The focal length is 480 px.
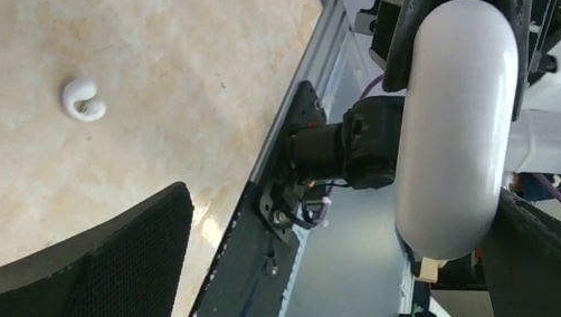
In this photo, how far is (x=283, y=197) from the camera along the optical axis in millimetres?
510

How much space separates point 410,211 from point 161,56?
30.9 cm

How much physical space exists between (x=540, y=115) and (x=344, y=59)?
35.4cm

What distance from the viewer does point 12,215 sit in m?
0.274

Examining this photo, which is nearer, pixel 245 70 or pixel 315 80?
pixel 245 70

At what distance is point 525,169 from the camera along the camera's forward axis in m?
0.445

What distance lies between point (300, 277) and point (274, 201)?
10.6 centimetres

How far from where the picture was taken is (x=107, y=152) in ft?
1.088

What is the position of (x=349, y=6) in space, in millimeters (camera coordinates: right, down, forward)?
(108, -240, 742)

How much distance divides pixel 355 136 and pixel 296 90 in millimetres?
135

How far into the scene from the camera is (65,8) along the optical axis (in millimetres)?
308

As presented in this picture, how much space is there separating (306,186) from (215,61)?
0.187 metres

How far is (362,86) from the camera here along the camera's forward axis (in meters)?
0.800

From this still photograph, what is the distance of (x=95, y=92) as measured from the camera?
31.0 cm

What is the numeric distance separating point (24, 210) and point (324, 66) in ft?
1.515

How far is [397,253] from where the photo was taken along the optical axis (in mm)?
906

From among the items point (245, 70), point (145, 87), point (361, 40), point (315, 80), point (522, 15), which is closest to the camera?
point (522, 15)

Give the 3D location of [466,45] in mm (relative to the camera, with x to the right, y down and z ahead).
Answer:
(42, -26, 104)

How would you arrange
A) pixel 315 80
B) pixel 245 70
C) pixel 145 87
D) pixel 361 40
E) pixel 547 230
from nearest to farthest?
pixel 547 230, pixel 145 87, pixel 245 70, pixel 315 80, pixel 361 40

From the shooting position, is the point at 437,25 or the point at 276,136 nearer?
the point at 437,25

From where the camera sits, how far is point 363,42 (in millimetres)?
805

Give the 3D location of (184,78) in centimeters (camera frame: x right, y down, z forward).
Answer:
(-7.8, -6.6, 40.5)

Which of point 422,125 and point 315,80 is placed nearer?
point 422,125
